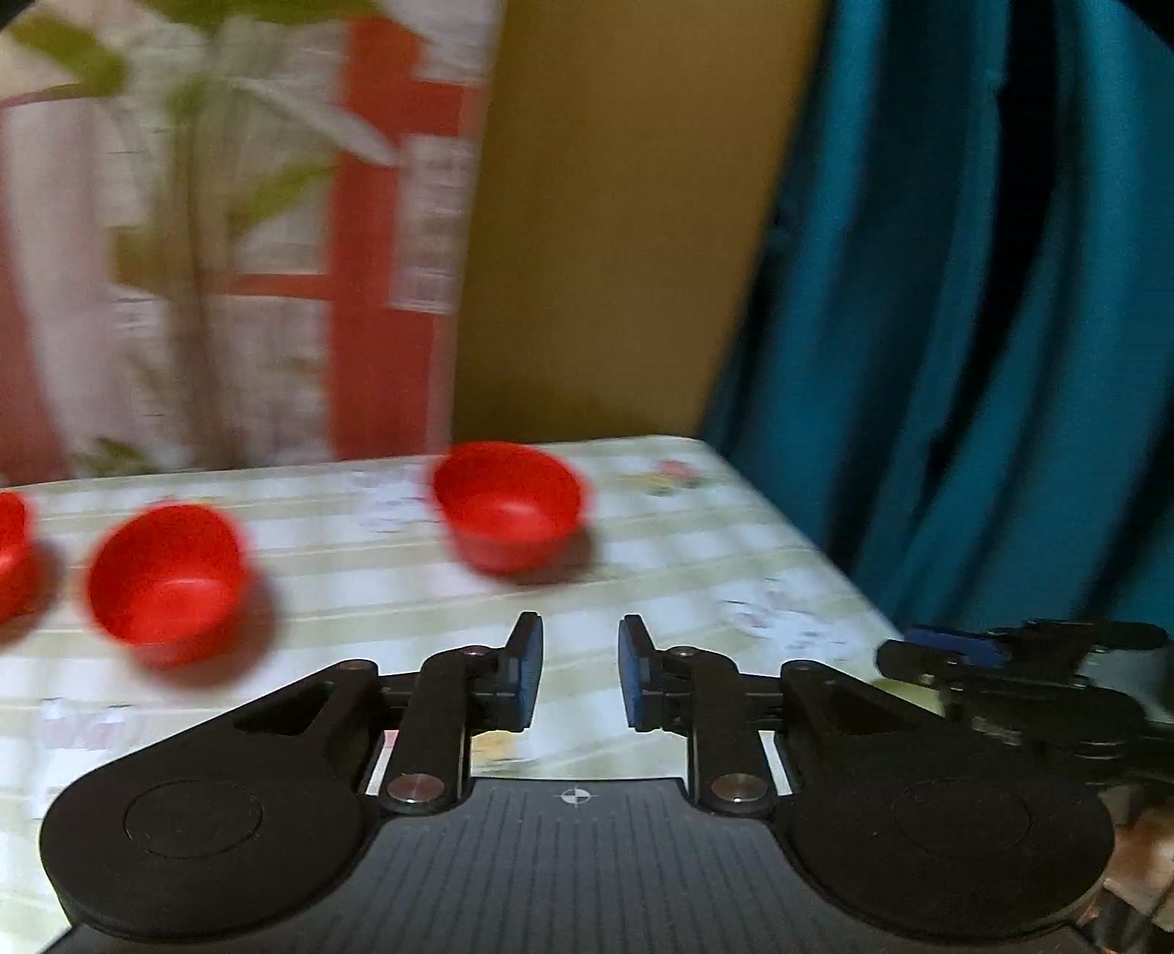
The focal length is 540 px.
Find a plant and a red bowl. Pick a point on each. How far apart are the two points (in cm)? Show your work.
Plant: pixel (202, 200), depth ≈ 29.7 cm
Red bowl: pixel (511, 501), depth ≈ 43.7 cm
Offset in the image plane ≈ 32.8 cm
Depth offset = 43.7 − 29.7 = 14.0 cm
Total distance = √(offset in the image plane² + depth offset²) = √(32.8² + 14.0²) = 35.7 cm
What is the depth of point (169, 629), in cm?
26.7
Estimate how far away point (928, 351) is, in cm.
42.1
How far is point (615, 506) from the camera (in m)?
0.485
